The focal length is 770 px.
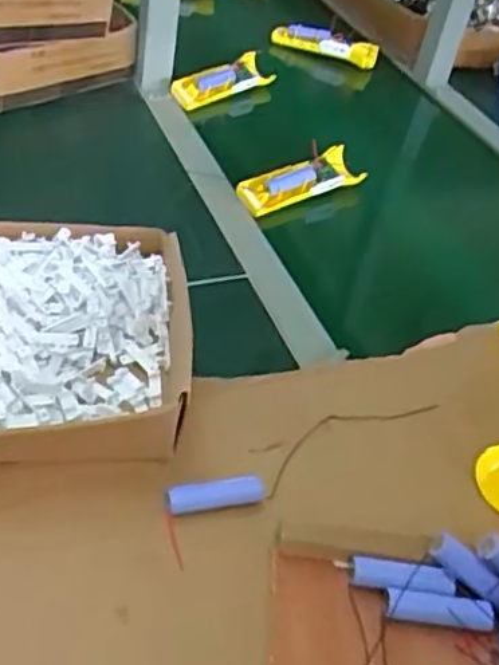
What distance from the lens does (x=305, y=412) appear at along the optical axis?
0.621 meters

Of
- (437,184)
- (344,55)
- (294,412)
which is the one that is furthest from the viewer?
(437,184)

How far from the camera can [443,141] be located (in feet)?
6.896

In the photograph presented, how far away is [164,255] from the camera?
25.75 inches

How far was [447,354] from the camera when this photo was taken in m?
0.700

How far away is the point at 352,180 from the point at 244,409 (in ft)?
1.276

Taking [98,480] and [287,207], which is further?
[287,207]

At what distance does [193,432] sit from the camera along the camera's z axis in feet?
1.904

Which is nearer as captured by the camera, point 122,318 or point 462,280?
point 122,318

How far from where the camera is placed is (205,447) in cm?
57.7

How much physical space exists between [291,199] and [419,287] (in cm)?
150.0

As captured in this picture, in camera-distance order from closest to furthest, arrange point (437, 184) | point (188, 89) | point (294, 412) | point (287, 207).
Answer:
1. point (294, 412)
2. point (287, 207)
3. point (188, 89)
4. point (437, 184)

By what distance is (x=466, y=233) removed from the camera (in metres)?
2.190

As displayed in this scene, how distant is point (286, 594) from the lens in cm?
50.3

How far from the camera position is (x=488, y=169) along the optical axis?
2080mm

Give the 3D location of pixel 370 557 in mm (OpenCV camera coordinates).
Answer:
(78, 145, 514)

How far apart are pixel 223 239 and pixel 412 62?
57.8 centimetres

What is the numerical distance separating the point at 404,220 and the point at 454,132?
1.112ft

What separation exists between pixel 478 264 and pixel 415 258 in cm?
18.4

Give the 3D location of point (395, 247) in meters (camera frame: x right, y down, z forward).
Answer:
(0.440, -0.258, 2.330)

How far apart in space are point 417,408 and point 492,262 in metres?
1.680

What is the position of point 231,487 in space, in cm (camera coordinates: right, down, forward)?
(-1.3, 10.7, 54.4)
